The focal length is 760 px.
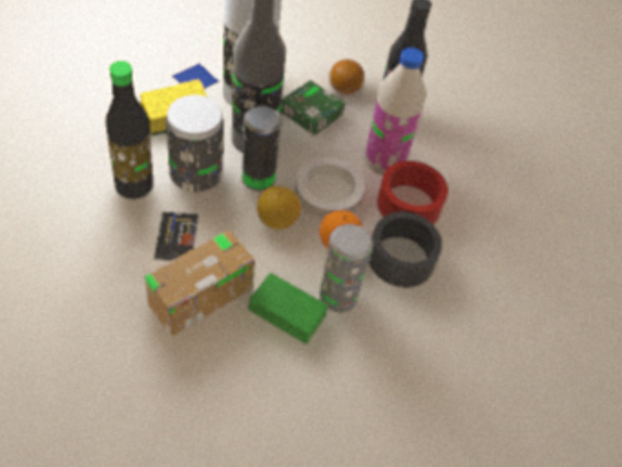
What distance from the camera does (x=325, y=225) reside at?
3.498ft

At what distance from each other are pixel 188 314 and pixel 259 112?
299 mm

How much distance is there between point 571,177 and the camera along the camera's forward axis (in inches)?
48.56

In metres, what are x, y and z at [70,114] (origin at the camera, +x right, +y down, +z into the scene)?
(-0.390, -0.193, 1.206)

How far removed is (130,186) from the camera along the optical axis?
109.4 cm

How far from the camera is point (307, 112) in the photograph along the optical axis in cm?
122.2

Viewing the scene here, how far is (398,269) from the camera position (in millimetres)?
1042

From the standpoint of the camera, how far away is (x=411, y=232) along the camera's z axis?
1.112m

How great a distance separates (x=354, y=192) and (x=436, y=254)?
161 millimetres

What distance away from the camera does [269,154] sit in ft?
3.552

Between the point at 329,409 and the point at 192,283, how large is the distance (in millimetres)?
230

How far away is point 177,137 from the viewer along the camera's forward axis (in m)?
1.048

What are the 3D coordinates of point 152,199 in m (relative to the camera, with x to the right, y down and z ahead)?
(-0.236, -0.050, 1.120)

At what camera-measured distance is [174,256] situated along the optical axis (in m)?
1.065

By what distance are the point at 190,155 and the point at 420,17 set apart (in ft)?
1.268

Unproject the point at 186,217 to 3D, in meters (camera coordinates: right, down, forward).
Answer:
(-0.181, -0.023, 1.106)
